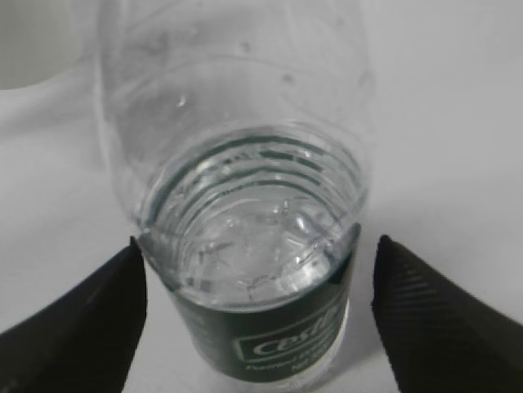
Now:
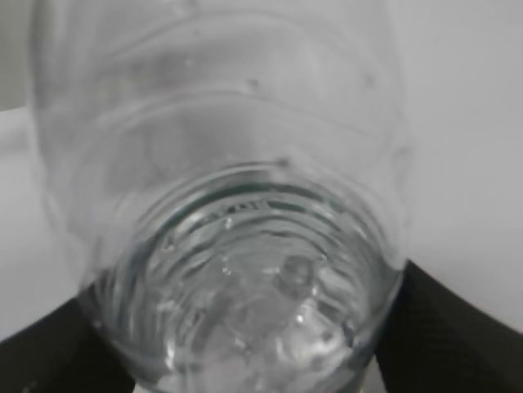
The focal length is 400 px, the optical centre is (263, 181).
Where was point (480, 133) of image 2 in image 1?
[450, 97]
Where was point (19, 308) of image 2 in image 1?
[43, 269]
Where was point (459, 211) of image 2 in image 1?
[432, 165]
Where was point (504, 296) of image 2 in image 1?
[472, 233]
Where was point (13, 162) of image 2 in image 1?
[17, 143]
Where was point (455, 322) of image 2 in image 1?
on the gripper
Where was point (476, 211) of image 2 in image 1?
[447, 164]
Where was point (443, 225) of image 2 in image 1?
[418, 178]
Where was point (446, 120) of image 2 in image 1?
[419, 86]
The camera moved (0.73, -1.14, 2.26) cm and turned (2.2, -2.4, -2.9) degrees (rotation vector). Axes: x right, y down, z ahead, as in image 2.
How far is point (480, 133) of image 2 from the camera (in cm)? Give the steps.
Match in image 1: (450, 97)
Lens distortion: small
Without the rotation = (450, 97) rotated by (-2.2, 2.4, 2.9) degrees = (473, 121)
Parallax in y = 121 - 133 = -12 px
Pixels from centre = 121 - 181 = -60 px
Depth = (focal length * move down - pixels from centre * move ahead) / parallax = (400 * (-1.14) - (-60) * 2.26) / (-12) = (-456 - (-135.6)) / (-12) = -320.4 / (-12) = 26.7 cm
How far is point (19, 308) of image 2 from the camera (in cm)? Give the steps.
Match in image 1: (43, 269)
Lens distortion: small
Without the rotation = (43, 269) rotated by (-2.2, 2.4, 2.9) degrees = (58, 272)
Parallax in x = 58 - 19 = 39 px
Pixels from centre = 58 - 263 = -205 px
Depth = (focal length * move right - pixels from centre * move ahead) / parallax = (400 * 0.73 - (-205) * 2.26) / 39 = (292 - (-463.3)) / 39 = 755.3 / 39 = 19.4 cm
